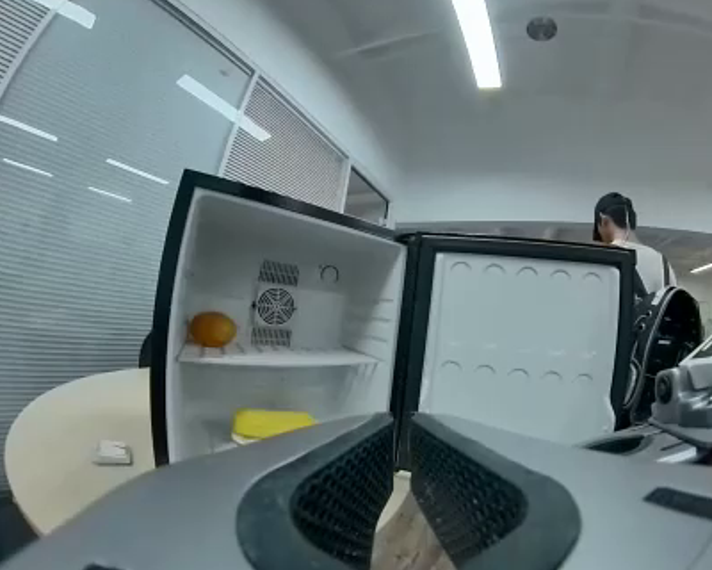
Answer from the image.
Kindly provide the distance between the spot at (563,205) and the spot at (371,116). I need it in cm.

Approx. 210.1 cm.

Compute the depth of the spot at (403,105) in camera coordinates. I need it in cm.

Approx. 271.9 cm.

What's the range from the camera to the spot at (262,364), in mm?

Approx. 412 mm.

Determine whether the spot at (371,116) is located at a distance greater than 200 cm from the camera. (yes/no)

Yes.

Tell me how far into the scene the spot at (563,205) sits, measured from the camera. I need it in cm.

Approx. 201.1 cm.

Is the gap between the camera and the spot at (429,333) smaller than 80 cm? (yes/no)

Yes.

